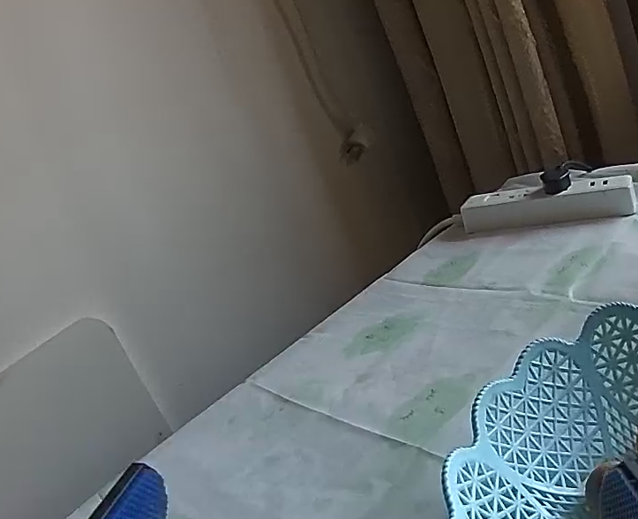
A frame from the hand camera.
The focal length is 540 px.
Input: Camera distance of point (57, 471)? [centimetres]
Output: 60.0
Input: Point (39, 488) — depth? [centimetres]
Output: 58.3
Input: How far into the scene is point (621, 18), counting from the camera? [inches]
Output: 28.2
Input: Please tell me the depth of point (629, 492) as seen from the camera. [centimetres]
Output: 8.7
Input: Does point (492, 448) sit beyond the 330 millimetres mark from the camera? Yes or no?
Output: No.
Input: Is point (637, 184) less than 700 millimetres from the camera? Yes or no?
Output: Yes.
